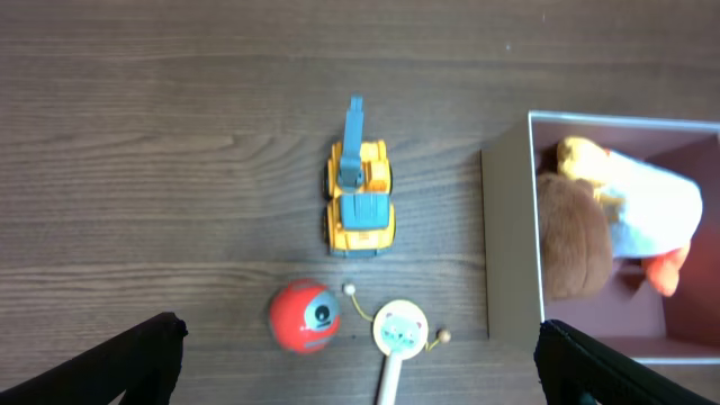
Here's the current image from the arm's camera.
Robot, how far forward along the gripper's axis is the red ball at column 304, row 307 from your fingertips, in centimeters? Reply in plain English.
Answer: About 14.6 cm.
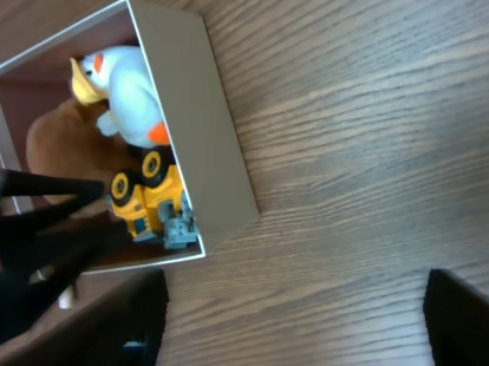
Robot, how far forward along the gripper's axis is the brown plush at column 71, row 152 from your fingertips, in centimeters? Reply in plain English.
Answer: About 23.7 cm.
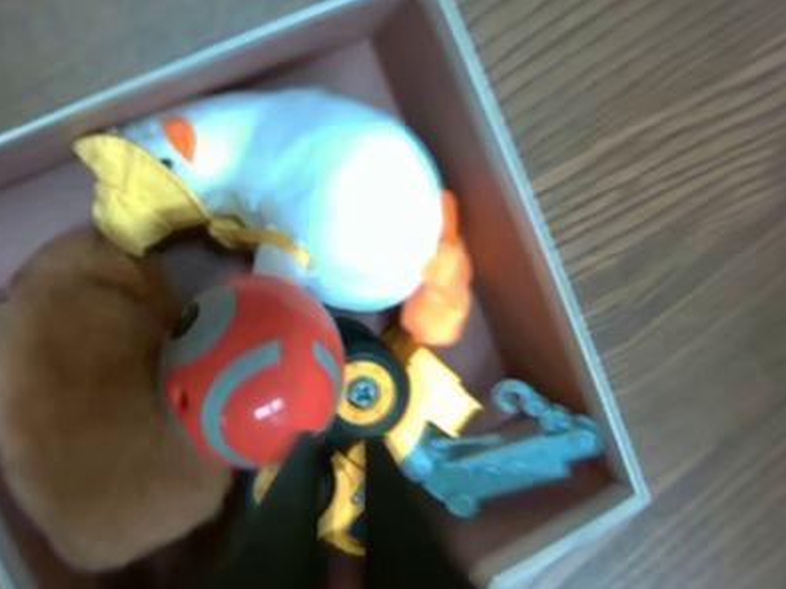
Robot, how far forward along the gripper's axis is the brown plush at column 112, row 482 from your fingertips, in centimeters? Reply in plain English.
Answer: About 7.3 cm.
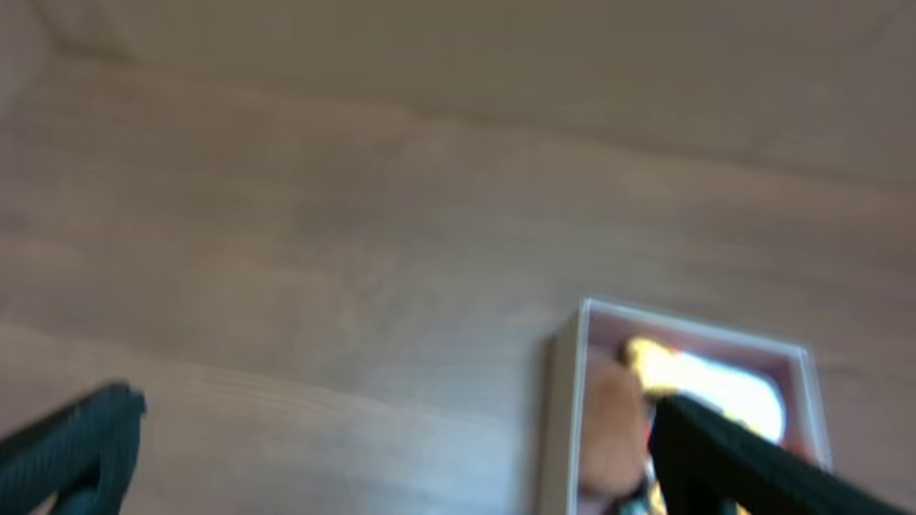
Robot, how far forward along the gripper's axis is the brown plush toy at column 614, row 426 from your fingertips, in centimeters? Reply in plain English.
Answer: About 23.0 cm.
